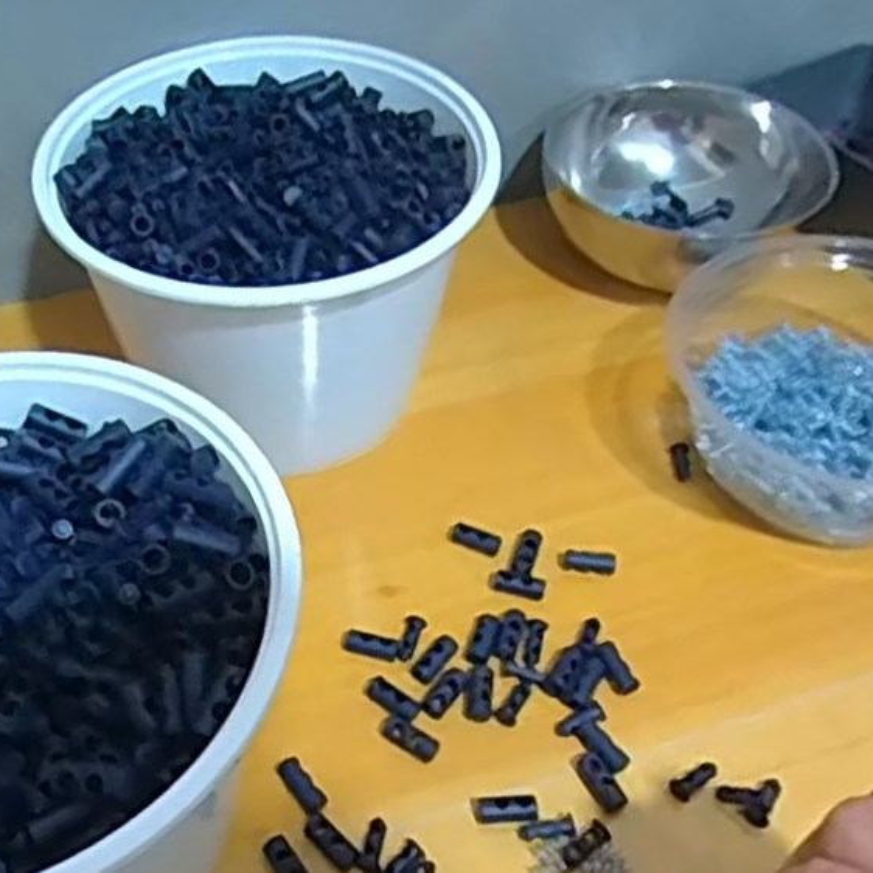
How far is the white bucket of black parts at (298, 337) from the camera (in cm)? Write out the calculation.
Endpoints: (31, 182), (500, 182)
True span ~ 19.3 cm
Apparent span = 500 - 31 = 469 px
Focal length ~ 1100 px
Distance from the camera = focal length * true span / apparent span = 1100 * 19.3 / 469 = 45.3 cm
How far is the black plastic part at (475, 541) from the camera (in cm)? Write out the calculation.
Endpoints: (448, 530), (500, 549)
True span ~ 2.1 cm
Apparent span = sqrt((500 - 448)**2 + (549 - 530)**2) = 55 px
Distance from the camera = focal length * true span / apparent span = 1100 * 2.1 / 55 = 42.0 cm
